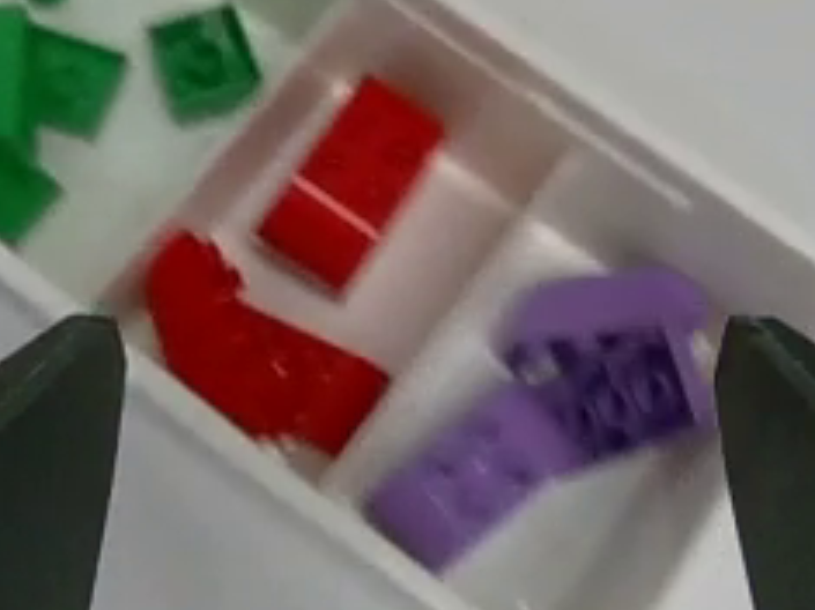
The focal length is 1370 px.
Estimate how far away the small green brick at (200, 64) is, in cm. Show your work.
True span ≈ 3.1 cm
Edge pixels: (162, 77), (248, 49)
Span in the image = √((248 − 162)² + (77 − 49)²) = 90 px
Depth = focal length × true span / span in the image = 1370 × 3.1 / 90 = 47.2 cm
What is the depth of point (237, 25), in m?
0.465
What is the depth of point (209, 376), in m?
0.412
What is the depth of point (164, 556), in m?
0.422
